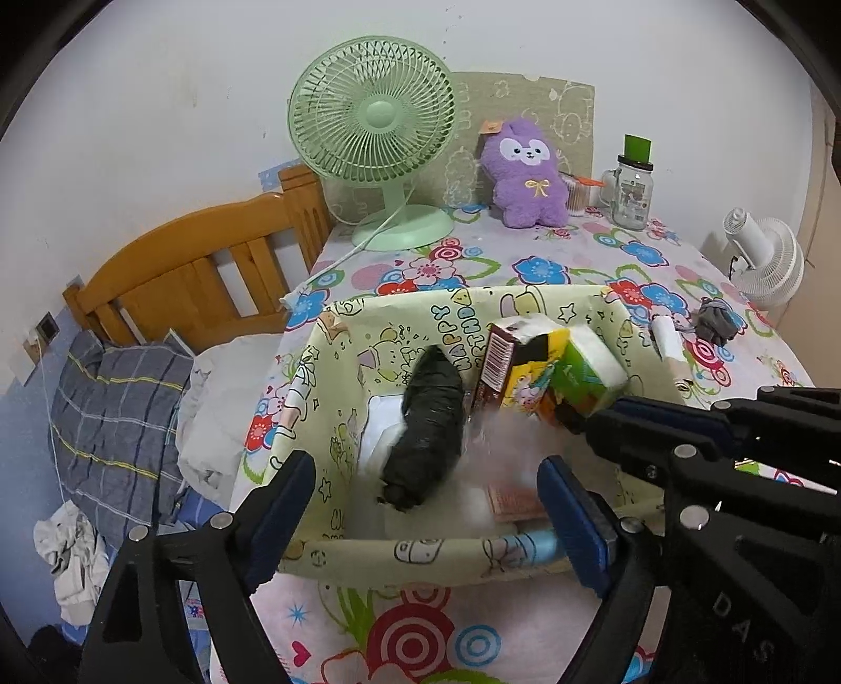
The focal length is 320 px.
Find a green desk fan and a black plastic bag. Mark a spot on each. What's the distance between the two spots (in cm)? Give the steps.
Green desk fan: pixel (372, 110), depth ≈ 28.5 cm
Black plastic bag: pixel (424, 454), depth ≈ 15.1 cm
Difference across the image ≈ 34.5 cm
Depth difference = 28.5 − 15.1 = 13.4 cm
Distance = √(difference across the image² + depth difference²) = √(34.5² + 13.4²) = 37.0 cm
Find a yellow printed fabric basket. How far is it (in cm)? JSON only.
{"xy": [363, 348], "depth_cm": 22.5}
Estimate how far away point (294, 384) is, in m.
0.157
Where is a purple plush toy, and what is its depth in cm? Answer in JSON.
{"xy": [530, 191], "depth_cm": 45.8}
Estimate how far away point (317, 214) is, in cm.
55.6
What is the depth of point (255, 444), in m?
0.249
